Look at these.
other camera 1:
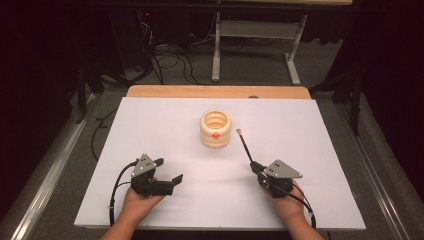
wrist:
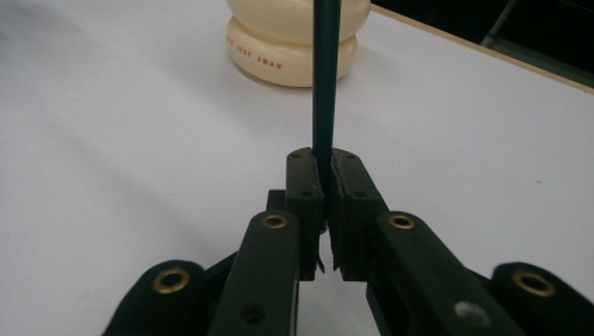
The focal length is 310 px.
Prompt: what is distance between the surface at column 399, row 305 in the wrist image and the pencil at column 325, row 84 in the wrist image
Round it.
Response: around 0.05 m

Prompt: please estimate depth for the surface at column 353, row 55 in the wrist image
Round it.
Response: around 0.22 m

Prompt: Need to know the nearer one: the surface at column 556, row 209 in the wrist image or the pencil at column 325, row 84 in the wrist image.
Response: the pencil at column 325, row 84 in the wrist image

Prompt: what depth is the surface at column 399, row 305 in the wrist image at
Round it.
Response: around 0.06 m

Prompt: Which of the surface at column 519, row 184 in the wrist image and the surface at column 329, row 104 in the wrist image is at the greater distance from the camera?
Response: the surface at column 519, row 184 in the wrist image

